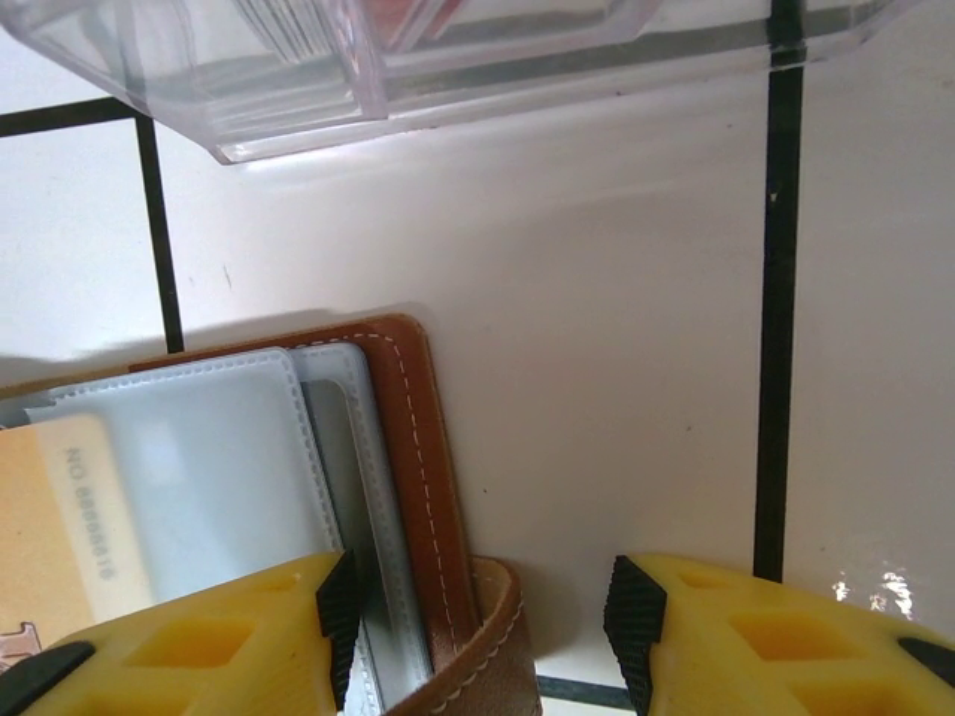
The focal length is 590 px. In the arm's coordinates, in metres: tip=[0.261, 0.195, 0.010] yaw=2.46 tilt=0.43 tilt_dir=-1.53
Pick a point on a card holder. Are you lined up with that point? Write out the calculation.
Card holder: at (424, 448)
Going straight down, the gripper lands at: (490, 581)
Gap right in the image ~ -0.010 m
Gap up in the image ~ 0.022 m
Image right, in the arm's axes = (cos(yaw), sin(yaw)) = (cos(2.46), sin(2.46)) = (-0.777, 0.630)
Image up, in the arm's axes = (-sin(yaw), cos(yaw)) = (-0.630, -0.777)
Move = gap right * image right + gap up * image up = -0.010 * (-0.777, 0.630) + 0.022 * (-0.630, -0.777) = (-0.006, -0.023) m
Target = tip + move = (0.261, 0.195) + (-0.006, -0.023) = (0.255, 0.172) m
Distance to move = sqrt((-0.006)**2 + (-0.023)**2) = 0.024 m
Lined up (within 0.02 m)? 0.024 >= 0.02, so no
